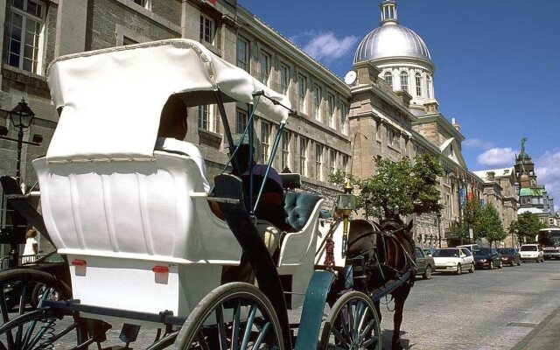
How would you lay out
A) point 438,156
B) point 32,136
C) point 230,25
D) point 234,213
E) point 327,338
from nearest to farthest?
point 234,213 < point 327,338 < point 32,136 < point 230,25 < point 438,156

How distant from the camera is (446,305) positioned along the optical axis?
500 inches

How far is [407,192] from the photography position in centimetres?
3103

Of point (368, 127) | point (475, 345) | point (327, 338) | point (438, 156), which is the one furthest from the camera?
point (438, 156)

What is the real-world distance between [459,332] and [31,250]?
10.3 meters

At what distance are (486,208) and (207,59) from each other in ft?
221

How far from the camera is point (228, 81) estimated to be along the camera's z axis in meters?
3.49

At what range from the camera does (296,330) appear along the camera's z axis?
340 inches

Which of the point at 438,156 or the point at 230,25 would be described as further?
the point at 438,156

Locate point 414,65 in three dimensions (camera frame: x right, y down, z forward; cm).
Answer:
(2031, -1661, 7456)

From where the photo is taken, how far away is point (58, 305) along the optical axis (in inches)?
144

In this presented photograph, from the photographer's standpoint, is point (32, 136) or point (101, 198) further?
point (32, 136)

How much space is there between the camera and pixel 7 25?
14.0m

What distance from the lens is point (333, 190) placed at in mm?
33031

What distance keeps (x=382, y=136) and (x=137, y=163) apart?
38.4m

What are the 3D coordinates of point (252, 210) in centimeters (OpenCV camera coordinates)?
(-21, 27, 369)

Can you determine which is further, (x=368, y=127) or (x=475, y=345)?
(x=368, y=127)

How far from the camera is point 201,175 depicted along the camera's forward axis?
3.26 meters

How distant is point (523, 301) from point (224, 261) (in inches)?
505

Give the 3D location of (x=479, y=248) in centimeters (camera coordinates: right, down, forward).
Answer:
(1510, 554, 3741)

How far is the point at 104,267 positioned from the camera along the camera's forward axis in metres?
3.55

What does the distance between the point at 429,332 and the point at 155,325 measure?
644 cm

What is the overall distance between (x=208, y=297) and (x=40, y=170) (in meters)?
1.77
